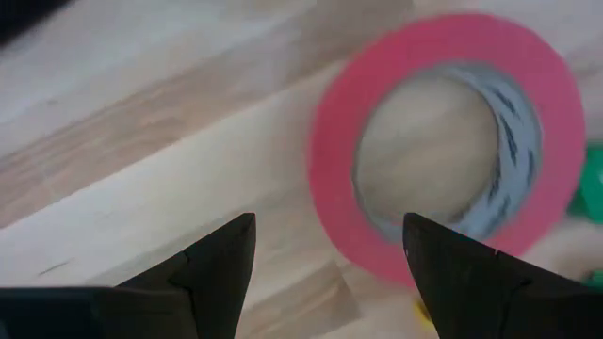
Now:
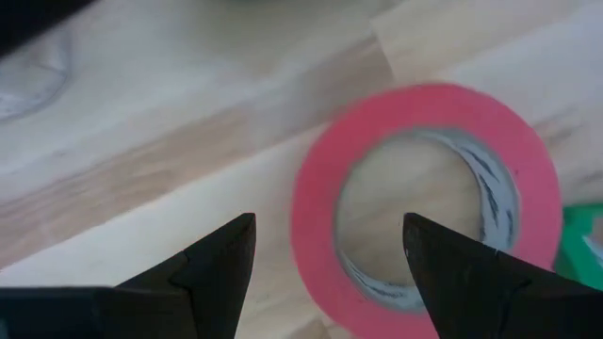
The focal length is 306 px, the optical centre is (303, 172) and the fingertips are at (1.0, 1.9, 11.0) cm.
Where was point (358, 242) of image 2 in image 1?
[376, 183]
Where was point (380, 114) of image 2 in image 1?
[404, 49]
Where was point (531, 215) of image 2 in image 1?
[553, 154]
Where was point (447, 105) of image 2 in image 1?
[476, 38]
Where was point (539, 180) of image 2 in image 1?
[565, 117]
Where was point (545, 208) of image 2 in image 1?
[569, 147]
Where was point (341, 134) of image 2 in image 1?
[362, 74]
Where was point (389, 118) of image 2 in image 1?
[414, 53]
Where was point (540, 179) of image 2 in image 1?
[567, 116]
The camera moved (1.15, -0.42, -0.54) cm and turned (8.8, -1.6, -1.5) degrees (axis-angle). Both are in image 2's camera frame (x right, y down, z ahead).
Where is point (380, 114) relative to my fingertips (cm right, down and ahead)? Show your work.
In image 1: (404, 49)
Lens distortion: small
Corrected for the turn = (404, 49) rotated by (-8.8, 1.6, 1.5) degrees = (411, 103)
Disparity in x = 411 - 380 = 31 px
Pixels from centre = 411 - 303 = 108 px
Depth = (focal length * move right - pixels from centre * move ahead) / disparity = (306 * 1.15 - 108 * (-0.54)) / 31 = (351.9 - (-58.32)) / 31 = 410.22 / 31 = 13.2 cm
Right of the camera = (x - centre x) * depth / focal length = (380 - 303) * 13.2 / 306 = 3.3 cm
Down from the camera = (y - centre y) * depth / focal length = (114 - 172) * 13.2 / 306 = -2.5 cm
Offset = (right, down, depth) - fingertips = (3.3, -2.5, 13.2) - (1.0, 1.9, 11.0) = (2.3, -4.4, 2.2) cm
Would the fingertips close on that exact spot? no
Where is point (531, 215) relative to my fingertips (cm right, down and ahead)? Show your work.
In image 1: (553, 154)
Lens distortion: small
Corrected for the turn = (553, 154) rotated by (-8.8, 1.6, 1.5) degrees = (569, 208)
Disparity in x = 569 - 531 = 38 px
Pixels from centre = 569 - 303 = 266 px
Depth = (focal length * move right - pixels from centre * move ahead) / disparity = (306 * 1.15 - 266 * (-0.54)) / 38 = (351.9 - (-143.64)) / 38 = 495.54 / 38 = 13.0 cm
Right of the camera ≈ 9.8 cm
Down from the camera ≈ 1.9 cm
Offset = (right, down, depth) - fingertips = (9.8, 1.9, 13.0) - (1.0, 1.9, 11.0) = (8.8, 0.0, 2.0) cm
Would the fingertips close on that exact spot? no
